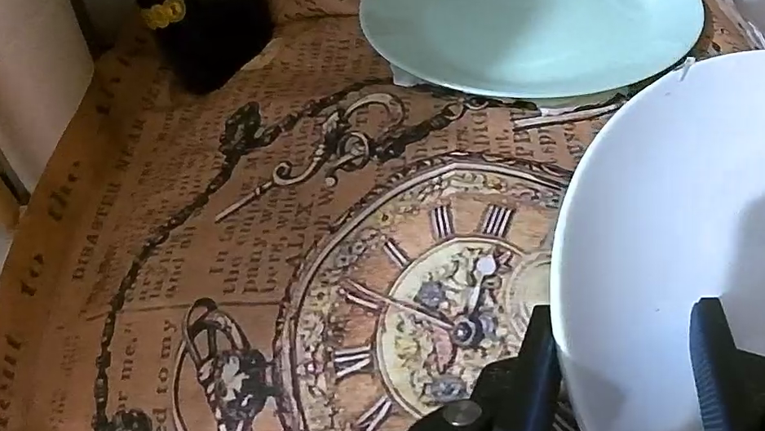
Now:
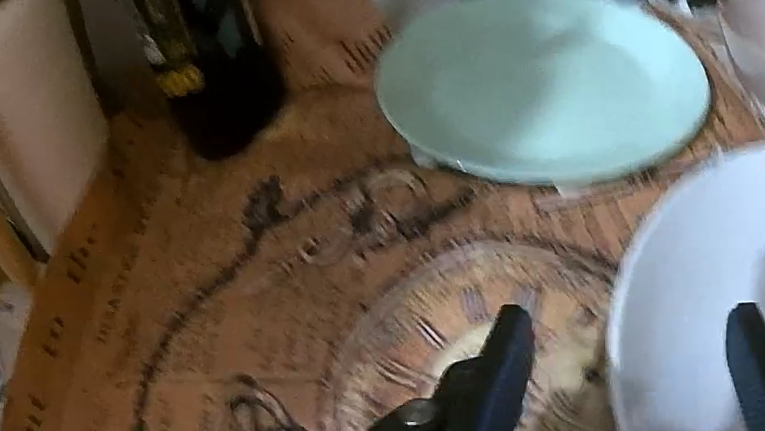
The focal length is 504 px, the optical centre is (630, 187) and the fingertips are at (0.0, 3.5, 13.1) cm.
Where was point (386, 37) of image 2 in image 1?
out of view
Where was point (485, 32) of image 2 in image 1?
out of view
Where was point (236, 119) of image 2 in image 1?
[222, 55]
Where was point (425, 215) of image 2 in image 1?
[401, 136]
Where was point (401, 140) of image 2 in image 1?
[382, 63]
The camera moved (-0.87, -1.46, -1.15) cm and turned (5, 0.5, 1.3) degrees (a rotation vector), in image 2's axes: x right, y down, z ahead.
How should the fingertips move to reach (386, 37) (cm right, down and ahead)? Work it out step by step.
Match in image 1: out of view, so can't triangulate
Depth by eye ≈ 26.1 cm
Right of the camera ≈ -14.3 cm
Down from the camera ≈ -8.7 cm
Offset = (right, down, depth) - fingertips = (-14.3, -8.7, 26.1) - (0.0, 3.5, 13.1) = (-14.3, -12.2, 13.0) cm
Between the fingers? no
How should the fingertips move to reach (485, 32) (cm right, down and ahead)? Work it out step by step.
Match in image 1: out of view, so can't triangulate
Depth by eye ≈ 30.7 cm
Right of the camera ≈ -9.4 cm
Down from the camera ≈ -10.0 cm
Offset = (right, down, depth) - fingertips = (-9.4, -10.0, 30.7) - (0.0, 3.5, 13.1) = (-9.4, -13.5, 17.6) cm
Between the fingers? no
